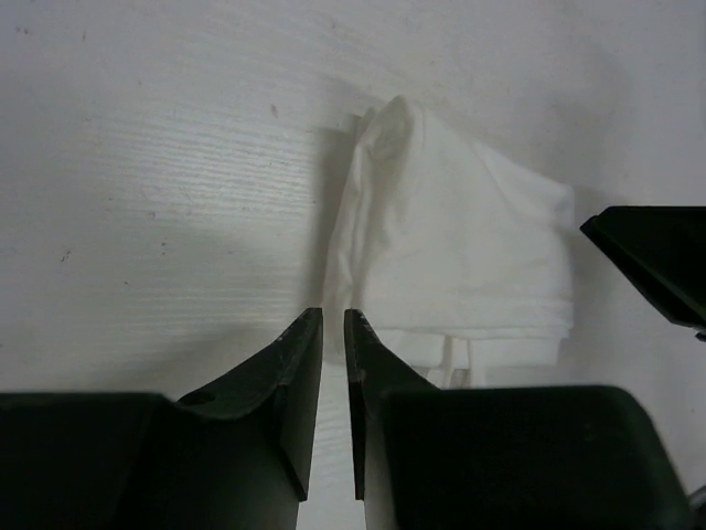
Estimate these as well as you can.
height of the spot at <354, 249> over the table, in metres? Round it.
0.02 metres
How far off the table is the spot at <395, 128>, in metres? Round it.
0.03 metres
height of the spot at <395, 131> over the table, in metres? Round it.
0.03 metres
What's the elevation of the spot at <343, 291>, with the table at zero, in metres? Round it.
0.02 metres
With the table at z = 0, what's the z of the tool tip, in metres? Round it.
0.04 metres
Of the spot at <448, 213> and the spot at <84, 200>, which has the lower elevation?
the spot at <84, 200>
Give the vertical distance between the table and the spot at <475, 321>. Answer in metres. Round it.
0.02 metres
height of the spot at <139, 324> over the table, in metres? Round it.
0.00 metres
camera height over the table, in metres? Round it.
0.16 metres
